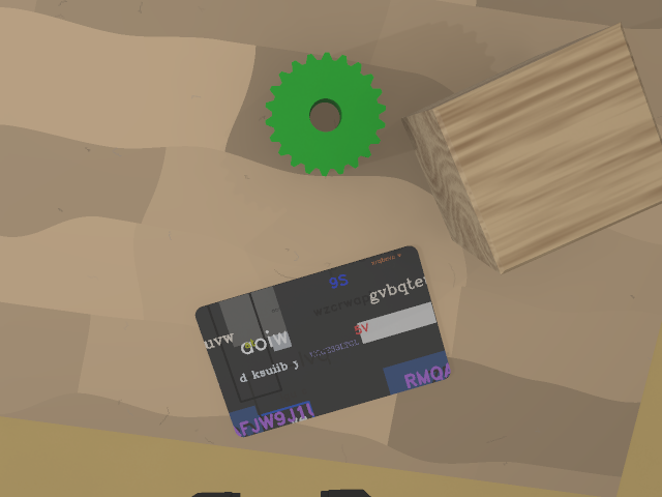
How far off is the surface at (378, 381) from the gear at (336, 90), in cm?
10.9 cm
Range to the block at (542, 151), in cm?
15.6 cm
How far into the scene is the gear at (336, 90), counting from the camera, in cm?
19.3 cm
